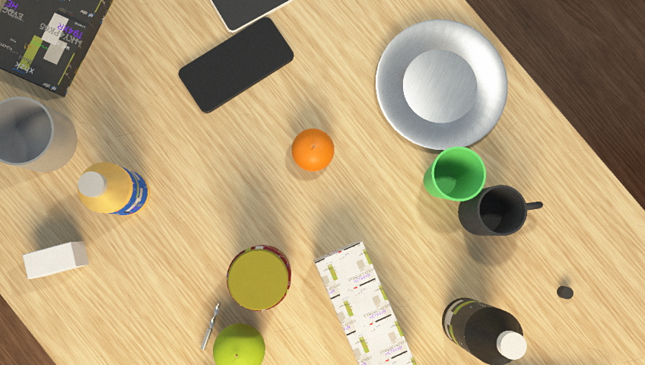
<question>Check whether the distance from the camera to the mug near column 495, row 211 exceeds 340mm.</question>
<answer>Yep</answer>
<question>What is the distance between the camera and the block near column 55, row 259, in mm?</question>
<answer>746mm</answer>
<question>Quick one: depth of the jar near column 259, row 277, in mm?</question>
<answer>686mm</answer>
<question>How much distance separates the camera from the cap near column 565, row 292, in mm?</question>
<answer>813mm</answer>
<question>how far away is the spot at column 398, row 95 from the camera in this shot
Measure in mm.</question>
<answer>834mm</answer>
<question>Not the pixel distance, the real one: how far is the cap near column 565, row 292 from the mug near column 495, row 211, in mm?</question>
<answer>151mm</answer>
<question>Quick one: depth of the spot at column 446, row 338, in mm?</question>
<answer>813mm</answer>
